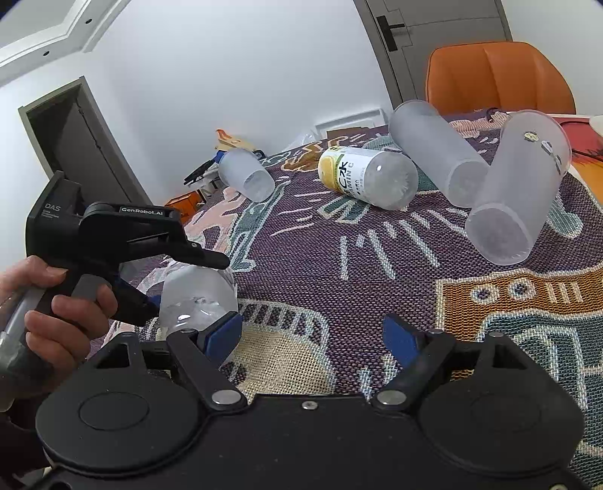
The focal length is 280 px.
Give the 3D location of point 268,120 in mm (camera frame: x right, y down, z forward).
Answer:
(-284, -916, 1822)

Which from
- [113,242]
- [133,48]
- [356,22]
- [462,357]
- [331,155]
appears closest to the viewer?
[462,357]

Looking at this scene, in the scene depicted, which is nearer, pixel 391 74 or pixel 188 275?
pixel 188 275

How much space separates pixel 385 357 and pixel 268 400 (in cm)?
12.9

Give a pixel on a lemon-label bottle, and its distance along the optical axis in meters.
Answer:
(365, 176), 0.274 meters

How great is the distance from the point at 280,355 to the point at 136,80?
8.723ft

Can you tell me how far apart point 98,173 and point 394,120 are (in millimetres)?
3120

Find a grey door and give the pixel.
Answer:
(433, 26)

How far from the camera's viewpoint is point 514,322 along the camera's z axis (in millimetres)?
141

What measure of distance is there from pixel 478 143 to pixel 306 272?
0.328 metres

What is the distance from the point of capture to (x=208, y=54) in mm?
1563

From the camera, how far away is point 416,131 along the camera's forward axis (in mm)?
303

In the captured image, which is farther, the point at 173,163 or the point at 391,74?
the point at 173,163

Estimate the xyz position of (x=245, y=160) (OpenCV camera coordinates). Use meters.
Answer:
(-0.113, -0.163, 0.483)

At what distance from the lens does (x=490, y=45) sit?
0.537 meters

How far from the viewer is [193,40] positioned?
4.908 ft

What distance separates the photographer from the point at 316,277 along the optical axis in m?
0.261

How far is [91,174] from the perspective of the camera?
2.299 m

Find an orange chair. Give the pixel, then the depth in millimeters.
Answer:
(501, 75), 545 millimeters

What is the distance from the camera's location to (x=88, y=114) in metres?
1.904
